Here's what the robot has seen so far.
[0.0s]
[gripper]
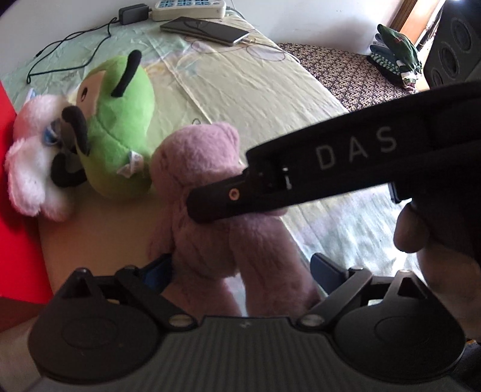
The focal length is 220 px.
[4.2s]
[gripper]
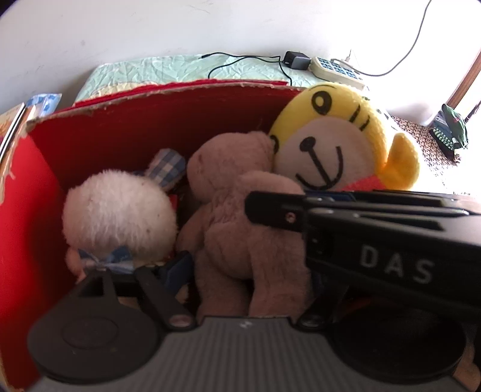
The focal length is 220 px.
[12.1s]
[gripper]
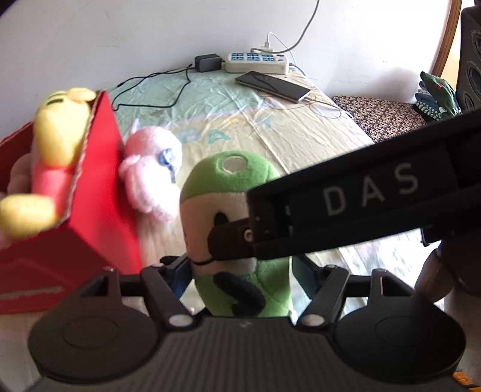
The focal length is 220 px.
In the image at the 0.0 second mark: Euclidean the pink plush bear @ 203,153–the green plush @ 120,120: 0.070 m.
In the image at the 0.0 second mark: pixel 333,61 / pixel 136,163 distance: 0.789 m.
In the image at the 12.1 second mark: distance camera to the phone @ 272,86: 0.451 m.
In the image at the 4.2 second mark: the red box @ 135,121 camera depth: 0.158 m.
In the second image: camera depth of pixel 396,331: 0.047 m.
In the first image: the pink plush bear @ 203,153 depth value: 0.137 m.
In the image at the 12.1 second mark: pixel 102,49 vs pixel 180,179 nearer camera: Pixel 180,179.
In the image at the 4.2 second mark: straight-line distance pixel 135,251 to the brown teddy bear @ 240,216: 0.065 m.
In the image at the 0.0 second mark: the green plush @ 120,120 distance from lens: 0.136 m.
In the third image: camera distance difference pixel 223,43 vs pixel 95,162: 0.380 m.
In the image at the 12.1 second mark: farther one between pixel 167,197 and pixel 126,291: Pixel 167,197.
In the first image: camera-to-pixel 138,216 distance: 0.166 m.
